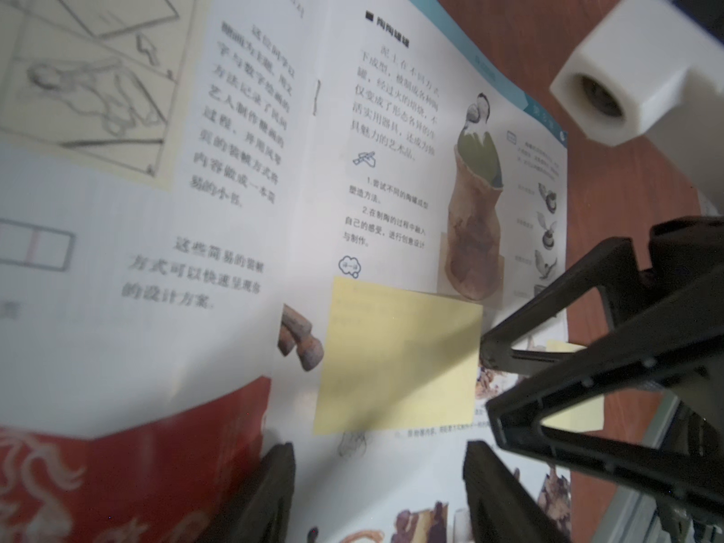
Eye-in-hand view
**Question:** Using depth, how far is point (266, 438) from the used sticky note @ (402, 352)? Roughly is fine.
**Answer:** 55 millimetres

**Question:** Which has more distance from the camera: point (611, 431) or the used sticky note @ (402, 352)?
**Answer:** point (611, 431)

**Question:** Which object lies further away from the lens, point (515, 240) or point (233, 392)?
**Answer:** point (515, 240)

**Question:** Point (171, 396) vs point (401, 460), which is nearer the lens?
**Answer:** point (171, 396)

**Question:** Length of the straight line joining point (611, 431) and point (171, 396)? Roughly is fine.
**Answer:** 277 millimetres

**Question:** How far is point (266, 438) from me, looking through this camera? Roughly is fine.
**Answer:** 95 millimetres

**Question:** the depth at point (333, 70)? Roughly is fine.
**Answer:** 114 millimetres

